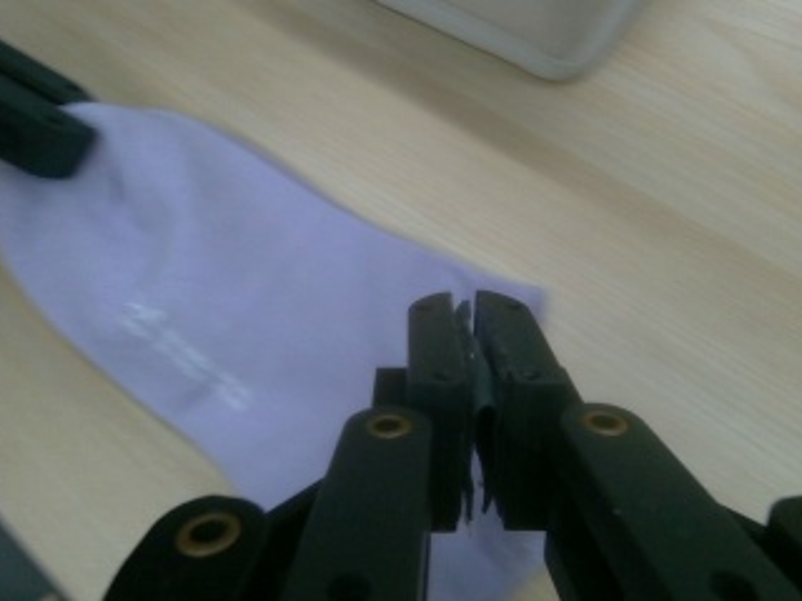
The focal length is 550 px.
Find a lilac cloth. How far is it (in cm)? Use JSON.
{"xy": [226, 291], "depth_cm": 17.0}
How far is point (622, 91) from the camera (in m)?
0.177
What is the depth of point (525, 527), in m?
0.075
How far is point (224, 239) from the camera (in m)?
0.177
